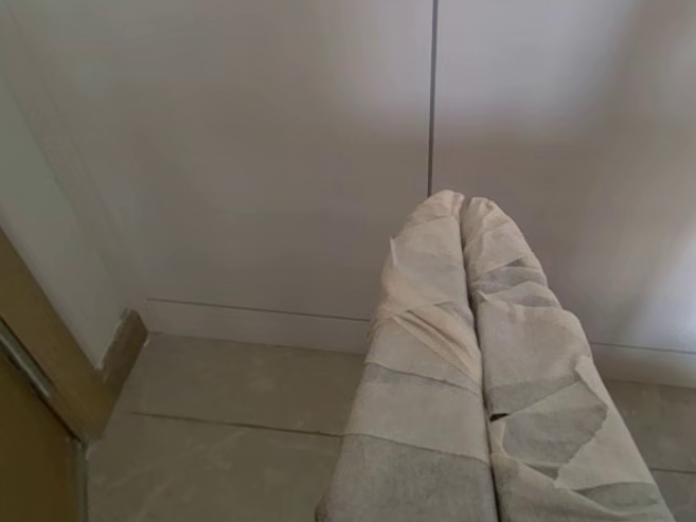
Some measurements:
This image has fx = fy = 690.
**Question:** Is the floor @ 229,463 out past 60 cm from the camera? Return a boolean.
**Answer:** true

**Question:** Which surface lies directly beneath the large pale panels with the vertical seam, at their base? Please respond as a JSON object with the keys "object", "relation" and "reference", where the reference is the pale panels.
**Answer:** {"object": "tiled floor", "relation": "below", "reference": "pale panels"}

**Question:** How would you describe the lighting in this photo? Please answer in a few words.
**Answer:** Dim and uneven, with soft shadows

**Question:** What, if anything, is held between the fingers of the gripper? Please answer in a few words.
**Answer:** Nothing visible

